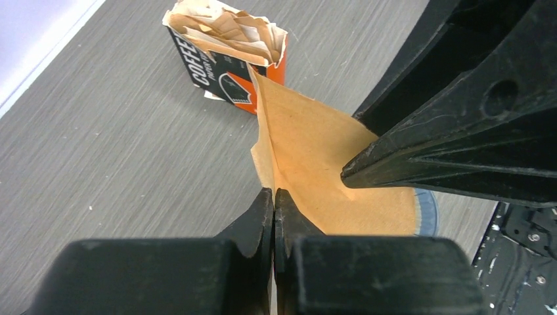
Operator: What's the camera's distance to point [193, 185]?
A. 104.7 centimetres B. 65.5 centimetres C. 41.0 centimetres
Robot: C
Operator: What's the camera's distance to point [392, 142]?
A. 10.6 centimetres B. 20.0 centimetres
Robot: A
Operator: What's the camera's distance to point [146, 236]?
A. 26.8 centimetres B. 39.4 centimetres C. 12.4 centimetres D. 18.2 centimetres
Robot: B
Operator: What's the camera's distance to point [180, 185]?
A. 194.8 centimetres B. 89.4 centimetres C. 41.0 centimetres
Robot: C
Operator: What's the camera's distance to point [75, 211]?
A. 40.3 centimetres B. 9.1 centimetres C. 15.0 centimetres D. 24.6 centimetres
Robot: A
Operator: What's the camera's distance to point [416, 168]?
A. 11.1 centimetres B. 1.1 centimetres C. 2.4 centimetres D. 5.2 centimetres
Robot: A
